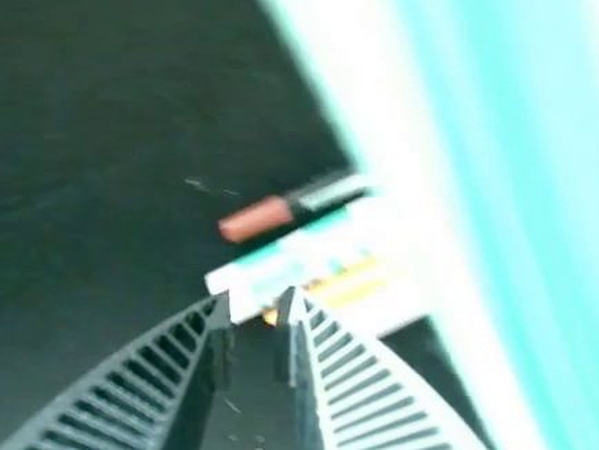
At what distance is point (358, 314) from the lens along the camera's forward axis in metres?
0.226

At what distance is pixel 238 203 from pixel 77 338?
0.264ft

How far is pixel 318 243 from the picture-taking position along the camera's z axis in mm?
228

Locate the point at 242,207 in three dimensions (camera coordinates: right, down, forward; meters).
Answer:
(-0.022, -0.007, 0.239)

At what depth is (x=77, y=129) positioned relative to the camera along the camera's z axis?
23.8 cm

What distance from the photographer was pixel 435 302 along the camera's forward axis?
22.9 centimetres

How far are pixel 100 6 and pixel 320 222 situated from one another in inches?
4.71

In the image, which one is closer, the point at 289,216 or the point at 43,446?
the point at 43,446

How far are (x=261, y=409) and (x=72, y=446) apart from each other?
0.520ft

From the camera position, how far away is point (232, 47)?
0.239m

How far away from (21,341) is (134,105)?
101 millimetres

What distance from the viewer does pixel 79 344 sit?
0.784ft

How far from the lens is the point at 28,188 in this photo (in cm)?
23.8

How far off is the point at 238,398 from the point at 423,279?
83 mm

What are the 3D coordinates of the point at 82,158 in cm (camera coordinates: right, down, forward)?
(-8.4, -2.6, 23.8)

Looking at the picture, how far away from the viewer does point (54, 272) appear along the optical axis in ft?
0.783

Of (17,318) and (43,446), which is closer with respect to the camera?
(43,446)

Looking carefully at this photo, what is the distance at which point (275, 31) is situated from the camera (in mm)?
239

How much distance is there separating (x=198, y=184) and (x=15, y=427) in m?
0.117

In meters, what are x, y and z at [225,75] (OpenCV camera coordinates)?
(-0.028, -0.058, 0.239)

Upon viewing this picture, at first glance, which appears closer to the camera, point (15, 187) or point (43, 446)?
point (43, 446)
